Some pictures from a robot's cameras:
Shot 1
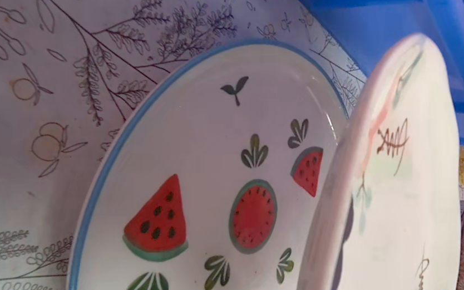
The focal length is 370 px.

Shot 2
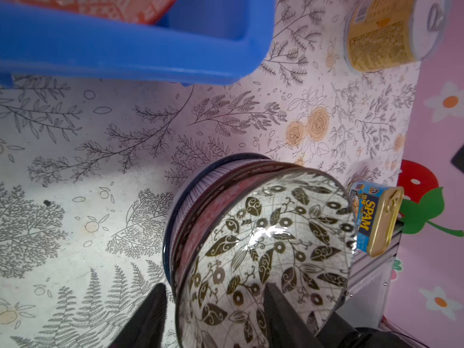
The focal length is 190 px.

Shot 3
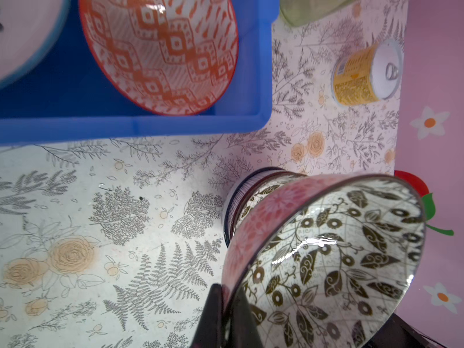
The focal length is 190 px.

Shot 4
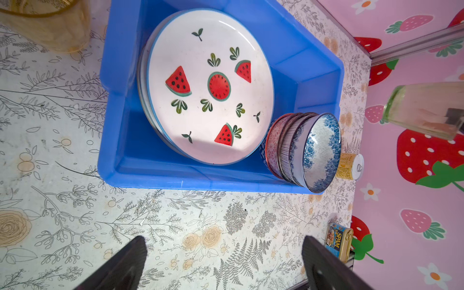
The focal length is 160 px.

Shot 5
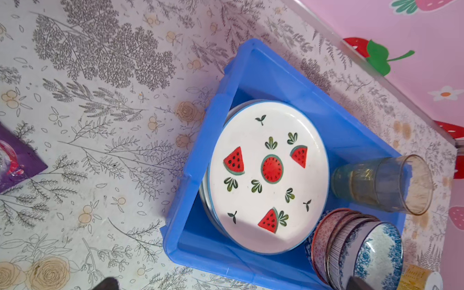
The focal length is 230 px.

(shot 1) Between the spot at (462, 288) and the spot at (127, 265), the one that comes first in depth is the spot at (127, 265).
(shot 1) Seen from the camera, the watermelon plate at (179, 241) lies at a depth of 0.19 m.
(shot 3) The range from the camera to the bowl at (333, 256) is 0.14 m.
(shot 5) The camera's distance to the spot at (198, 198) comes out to 0.33 m.
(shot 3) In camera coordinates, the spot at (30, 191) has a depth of 0.18 m.
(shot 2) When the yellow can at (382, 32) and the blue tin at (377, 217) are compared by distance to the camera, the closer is the yellow can.
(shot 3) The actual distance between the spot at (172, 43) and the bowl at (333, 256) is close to 0.23 m.
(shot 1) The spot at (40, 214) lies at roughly 0.15 m from the camera.
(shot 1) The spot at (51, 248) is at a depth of 0.16 m.
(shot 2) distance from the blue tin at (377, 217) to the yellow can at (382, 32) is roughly 0.21 m
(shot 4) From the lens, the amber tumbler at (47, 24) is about 0.13 m away.
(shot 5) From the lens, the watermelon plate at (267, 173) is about 0.35 m away.
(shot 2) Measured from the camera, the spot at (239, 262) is 0.15 m away.
